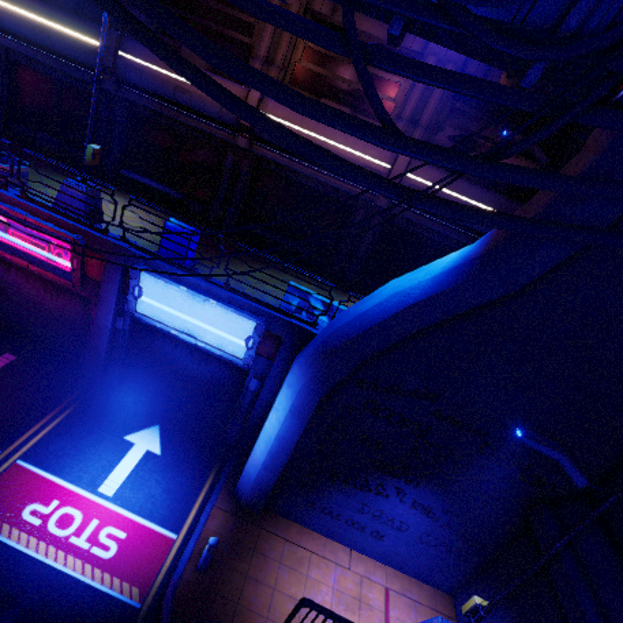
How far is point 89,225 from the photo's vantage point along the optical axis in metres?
11.2

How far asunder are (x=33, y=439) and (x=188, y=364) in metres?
4.64

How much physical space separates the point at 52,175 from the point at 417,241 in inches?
512

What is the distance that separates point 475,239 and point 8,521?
49.9 feet

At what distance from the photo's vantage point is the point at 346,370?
919cm

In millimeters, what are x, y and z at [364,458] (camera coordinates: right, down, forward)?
(1223, 3543, 10292)

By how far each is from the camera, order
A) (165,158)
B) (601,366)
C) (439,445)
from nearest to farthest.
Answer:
(601,366) → (439,445) → (165,158)

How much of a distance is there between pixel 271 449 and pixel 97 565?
4.50 metres

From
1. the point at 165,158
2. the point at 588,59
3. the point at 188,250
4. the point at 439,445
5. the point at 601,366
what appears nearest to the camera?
the point at 588,59

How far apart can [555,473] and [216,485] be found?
818 centimetres

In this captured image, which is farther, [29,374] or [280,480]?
[29,374]

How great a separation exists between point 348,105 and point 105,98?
28.3 ft

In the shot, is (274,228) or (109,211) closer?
(109,211)

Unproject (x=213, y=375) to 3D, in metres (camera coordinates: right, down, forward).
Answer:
(-3.07, 2.02, 13.07)

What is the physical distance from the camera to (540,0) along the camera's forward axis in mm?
4670

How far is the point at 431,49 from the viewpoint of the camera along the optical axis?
14.0m

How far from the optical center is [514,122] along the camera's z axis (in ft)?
48.7

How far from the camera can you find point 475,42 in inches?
205

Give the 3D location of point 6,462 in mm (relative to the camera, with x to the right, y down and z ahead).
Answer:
(-7367, 3655, 9506)

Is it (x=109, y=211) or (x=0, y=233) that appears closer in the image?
(x=0, y=233)

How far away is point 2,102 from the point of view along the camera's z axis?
16363 mm

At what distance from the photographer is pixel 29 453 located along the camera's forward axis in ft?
32.8

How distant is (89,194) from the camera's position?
38.9 ft
